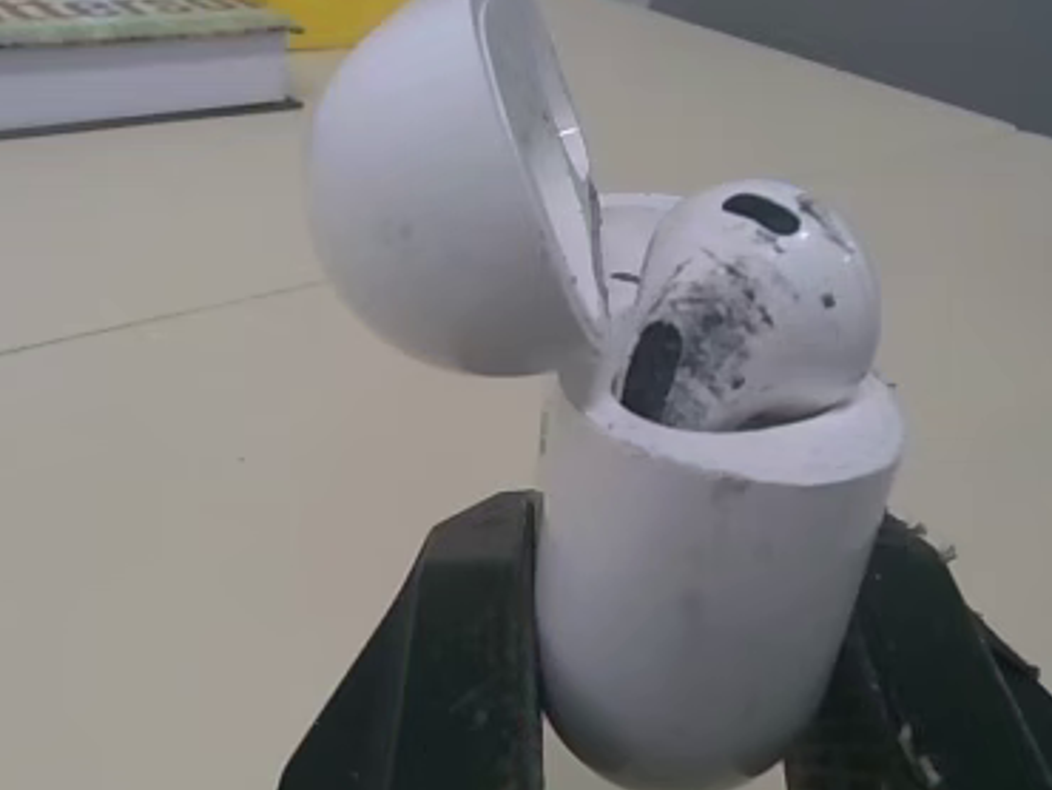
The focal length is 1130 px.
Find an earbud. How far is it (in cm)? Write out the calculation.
Position in the image: (754, 314)
Edge pixels: (637, 289), (878, 331)
Apparent size = sqrt((878 - 637)**2 + (331 - 289)**2) = 245 px
Actual size ~ 1.4 cm
Depth = focal length * actual size / apparent size = 1130 * 1.4 / 245 = 6.5 cm
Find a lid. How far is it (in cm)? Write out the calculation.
Position in the image: (453, 191)
Edge pixels: (389, 18), (512, 372)
Apparent size = sqrt((512 - 389)**2 + (372 - 18)**2) = 375 px
Actual size ~ 2.1 cm
Depth = focal length * actual size / apparent size = 1130 * 2.1 / 375 = 6.3 cm
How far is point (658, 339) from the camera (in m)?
0.063
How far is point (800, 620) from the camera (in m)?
0.066
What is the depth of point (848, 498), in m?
0.062
